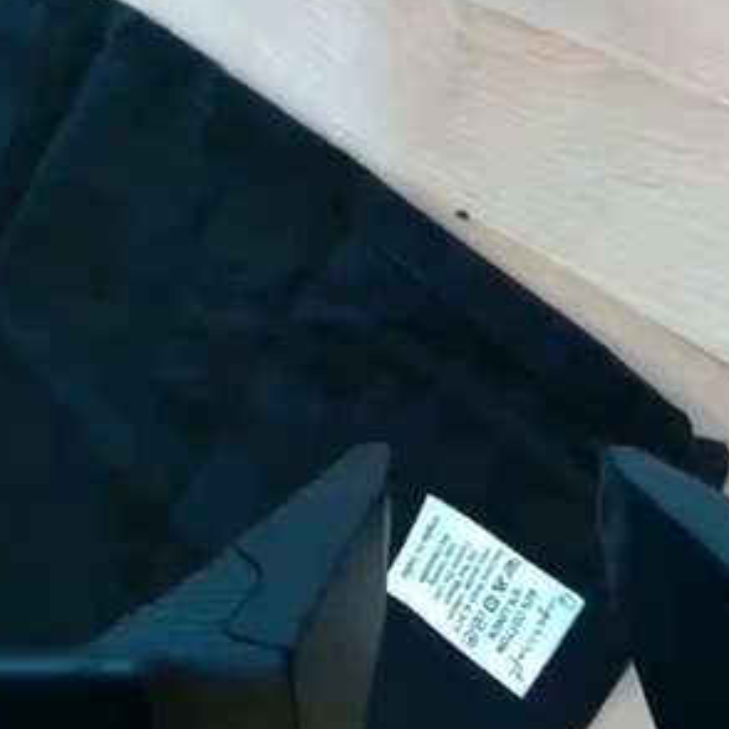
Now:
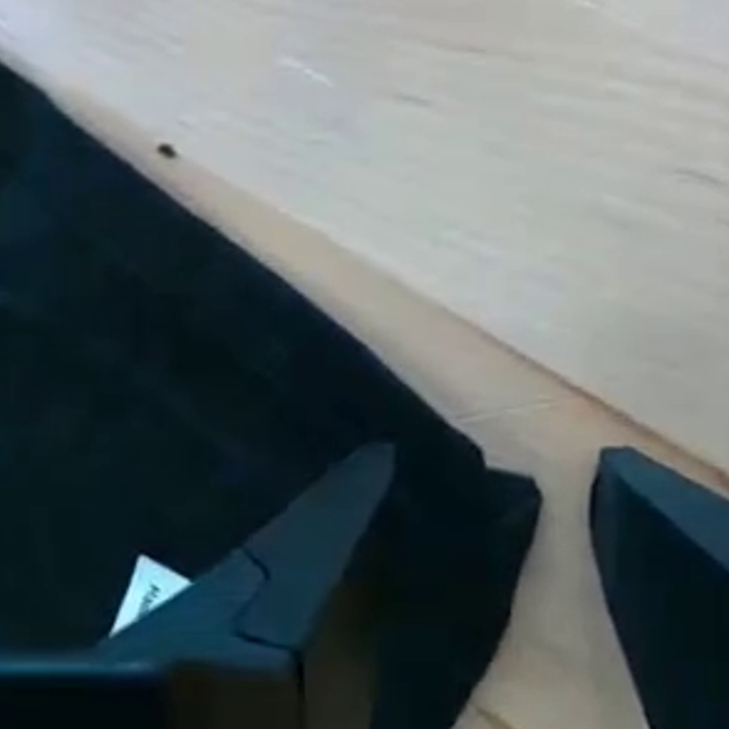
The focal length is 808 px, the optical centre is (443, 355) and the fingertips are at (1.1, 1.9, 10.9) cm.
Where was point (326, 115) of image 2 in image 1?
[582, 193]
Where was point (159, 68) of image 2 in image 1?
[460, 159]
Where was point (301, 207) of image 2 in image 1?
[562, 255]
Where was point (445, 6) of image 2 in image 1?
[670, 122]
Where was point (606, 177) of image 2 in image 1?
out of view
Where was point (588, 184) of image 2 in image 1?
out of view
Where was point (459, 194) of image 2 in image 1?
[682, 251]
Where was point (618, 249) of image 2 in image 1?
out of view
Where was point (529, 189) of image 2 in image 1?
out of view
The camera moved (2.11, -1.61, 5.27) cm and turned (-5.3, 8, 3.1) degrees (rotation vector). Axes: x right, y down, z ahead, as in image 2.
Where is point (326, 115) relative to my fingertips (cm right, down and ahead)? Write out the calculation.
Match in image 1: (582, 193)
Lens distortion: small
Corrected for the turn = (582, 193) rotated by (5.3, -8, -3.1) degrees = (459, 112)
Disparity in x = 459 - 326 = 133 px
Pixels from centre = 459 - 443 = 16 px
Depth = (focal length * move right - pixels from centre * move ahead) / disparity = (808 * 2.11 - 16 * 5.27) / 133 = (1704.88 - 84.32) / 133 = 1620.56 / 133 = 12.2 cm
Right of the camera = (x - centre x) * depth / focal length = (326 - 443) * 12.2 / 808 = -1.8 cm
Down from the camera = (y - centre y) * depth / focal length = (115 - 355) * 12.2 / 808 = -3.6 cm
Offset = (right, down, depth) - fingertips = (-1.8, -3.6, 12.2) - (1.1, 1.9, 10.9) = (-2.9, -5.5, 1.3) cm
If I closed now, would that point be between the fingertips? no
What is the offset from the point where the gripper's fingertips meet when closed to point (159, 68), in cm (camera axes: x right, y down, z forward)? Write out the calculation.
Match in image 1: (460, 159)
Lens distortion: small
Corrected for the turn = (460, 159) rotated by (5.3, -8, -3.1) degrees = (332, 78)
Disparity in x = 332 - 159 = 173 px
Pixels from centre = 332 - 443 = -111 px
Depth = (focal length * move right - pixels from centre * move ahead) / disparity = (808 * 2.11 - (-111) * 5.27) / 173 = (1704.88 - (-584.97)) / 173 = 2289.85 / 173 = 13.2 cm
Right of the camera = (x - centre x) * depth / focal length = (159 - 443) * 13.2 / 808 = -4.6 cm
Down from the camera = (y - centre y) * depth / focal length = (68 - 355) * 13.2 / 808 = -4.7 cm
Offset = (right, down, depth) - fingertips = (-4.6, -4.7, 13.2) - (1.1, 1.9, 10.9) = (-5.7, -6.6, 2.3) cm
If I closed now, would that point be between the fingertips? no
